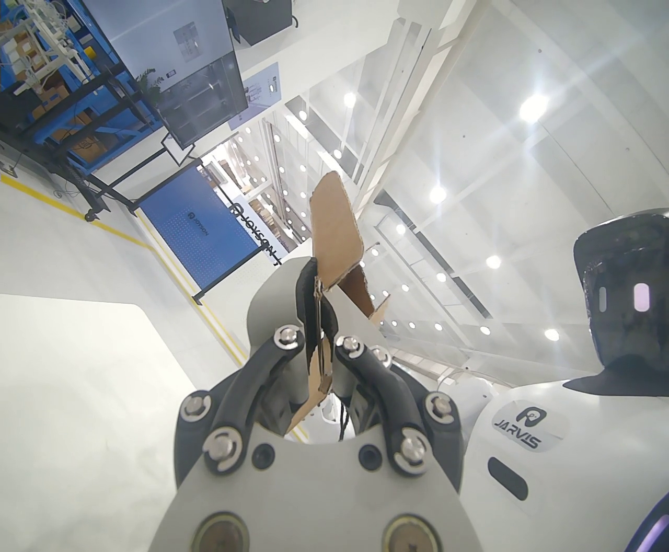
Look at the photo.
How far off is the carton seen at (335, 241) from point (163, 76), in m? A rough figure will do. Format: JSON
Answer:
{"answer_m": 2.5}
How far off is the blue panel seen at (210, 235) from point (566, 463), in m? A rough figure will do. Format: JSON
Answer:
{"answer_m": 3.6}
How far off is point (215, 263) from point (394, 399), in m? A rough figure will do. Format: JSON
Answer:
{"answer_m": 3.5}
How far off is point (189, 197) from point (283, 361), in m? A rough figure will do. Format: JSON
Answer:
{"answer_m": 3.8}
